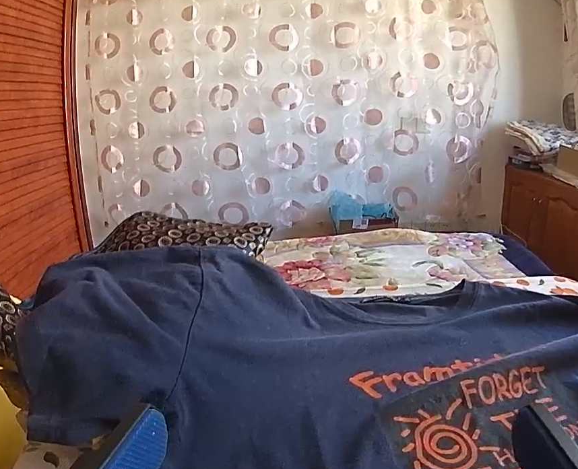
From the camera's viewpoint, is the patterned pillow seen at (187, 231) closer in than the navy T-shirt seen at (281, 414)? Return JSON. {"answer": false}
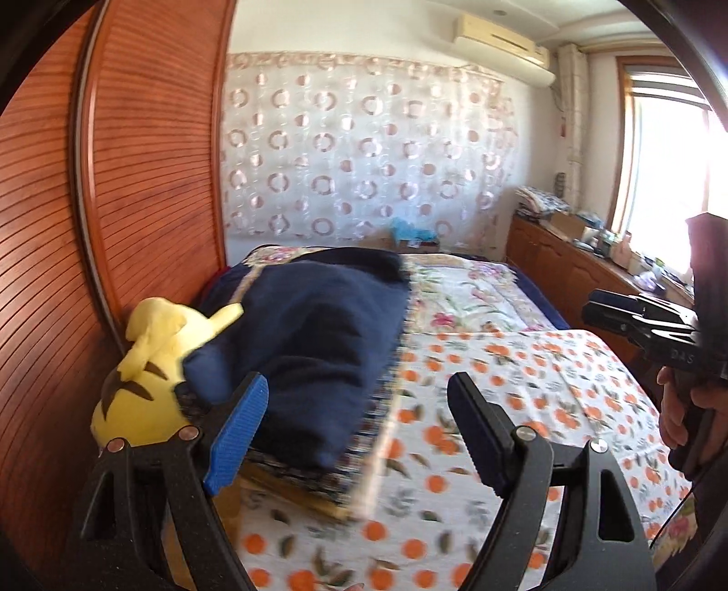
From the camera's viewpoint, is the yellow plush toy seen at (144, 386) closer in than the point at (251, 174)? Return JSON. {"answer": true}
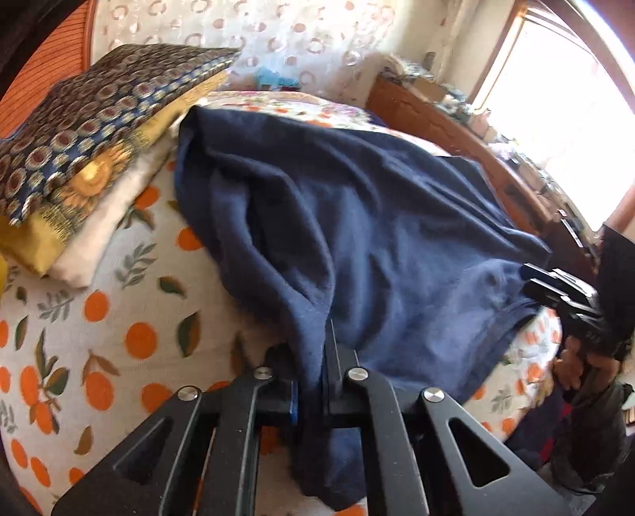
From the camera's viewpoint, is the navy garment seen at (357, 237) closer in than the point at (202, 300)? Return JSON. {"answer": false}
